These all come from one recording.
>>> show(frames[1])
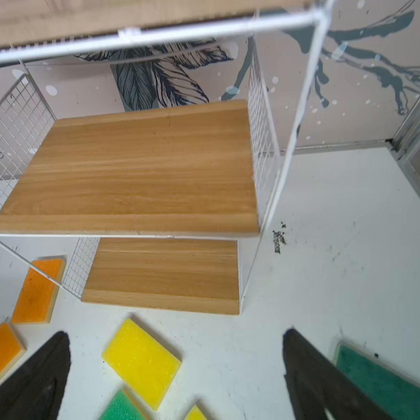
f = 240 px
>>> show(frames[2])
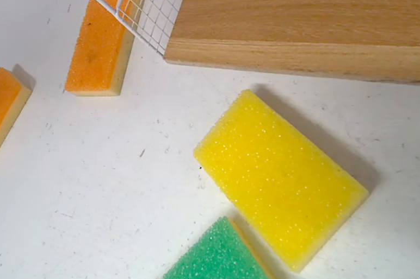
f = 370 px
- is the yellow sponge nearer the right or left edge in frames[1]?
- left
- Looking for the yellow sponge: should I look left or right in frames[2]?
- right
